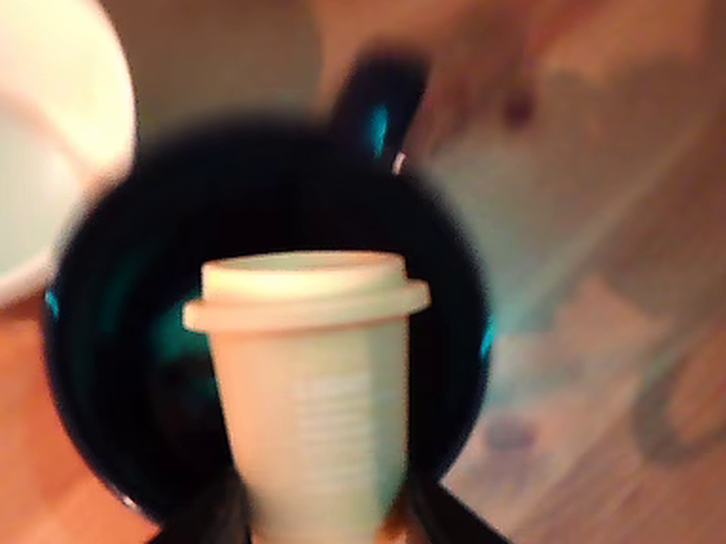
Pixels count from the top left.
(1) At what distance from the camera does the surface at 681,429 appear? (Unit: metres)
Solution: 0.260 metres.
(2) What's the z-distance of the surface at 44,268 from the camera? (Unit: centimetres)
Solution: 17.3 centimetres.
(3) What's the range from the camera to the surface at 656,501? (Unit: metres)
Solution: 0.254 metres.
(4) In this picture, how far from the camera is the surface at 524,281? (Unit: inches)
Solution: 10.4 inches.
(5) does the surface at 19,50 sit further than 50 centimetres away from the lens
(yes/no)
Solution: No.
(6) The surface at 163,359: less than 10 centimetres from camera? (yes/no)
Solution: No.
